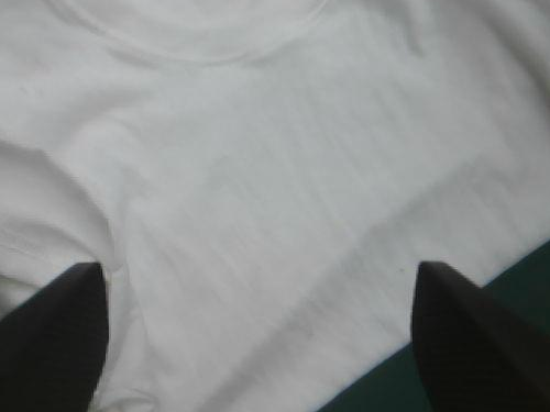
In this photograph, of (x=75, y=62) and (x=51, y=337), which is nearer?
(x=51, y=337)

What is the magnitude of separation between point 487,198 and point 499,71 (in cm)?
8.1

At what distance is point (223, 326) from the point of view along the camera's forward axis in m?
0.295

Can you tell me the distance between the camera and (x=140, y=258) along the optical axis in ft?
0.931

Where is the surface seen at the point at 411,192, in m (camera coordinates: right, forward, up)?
(0.082, 0.329, 0.008)

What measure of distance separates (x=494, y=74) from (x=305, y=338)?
0.663 ft

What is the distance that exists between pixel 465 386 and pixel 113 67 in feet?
0.793

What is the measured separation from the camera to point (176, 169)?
291mm

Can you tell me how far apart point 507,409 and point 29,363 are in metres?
0.071

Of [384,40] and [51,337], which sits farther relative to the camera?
[384,40]

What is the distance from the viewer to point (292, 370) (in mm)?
307

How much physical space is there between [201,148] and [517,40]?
213mm

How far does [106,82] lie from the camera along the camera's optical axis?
281 mm

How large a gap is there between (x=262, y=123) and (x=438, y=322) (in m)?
0.212

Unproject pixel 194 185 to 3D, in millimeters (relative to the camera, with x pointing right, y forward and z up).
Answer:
(-44, 294, 11)

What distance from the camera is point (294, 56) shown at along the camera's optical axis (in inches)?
12.24

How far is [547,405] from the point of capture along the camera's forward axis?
73 mm

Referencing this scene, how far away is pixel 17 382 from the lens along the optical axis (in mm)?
81

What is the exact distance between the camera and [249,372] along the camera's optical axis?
29.8 cm

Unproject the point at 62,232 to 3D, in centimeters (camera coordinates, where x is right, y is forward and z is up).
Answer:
(-9.6, 24.6, -1.2)
